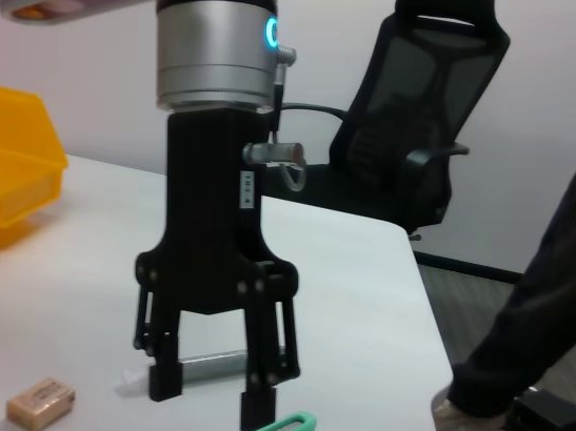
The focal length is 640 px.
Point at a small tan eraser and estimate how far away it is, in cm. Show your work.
Location: (47, 401)
Edge pixels: (30, 388), (51, 422)
Apparent size = sqrt((51 - 30)^2 + (422 - 388)^2) = 40 px
Real size ≈ 2.3 cm
Depth = focal length * real size / apparent size = 640 * 2.3 / 40 = 36.8 cm
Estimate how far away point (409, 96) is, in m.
2.235
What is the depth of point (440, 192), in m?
2.050
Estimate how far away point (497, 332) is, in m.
1.410
